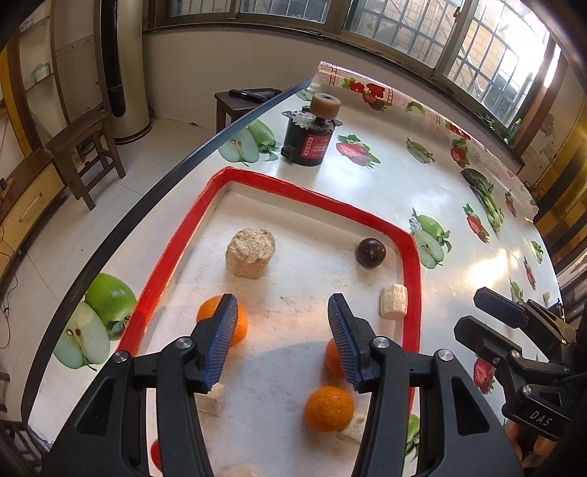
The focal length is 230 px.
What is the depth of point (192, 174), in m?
0.201
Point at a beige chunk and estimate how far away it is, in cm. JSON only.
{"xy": [249, 250], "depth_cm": 16.1}
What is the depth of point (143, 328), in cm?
12.6
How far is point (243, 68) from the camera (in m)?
1.093
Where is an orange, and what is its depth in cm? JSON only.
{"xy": [329, 410], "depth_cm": 11.0}
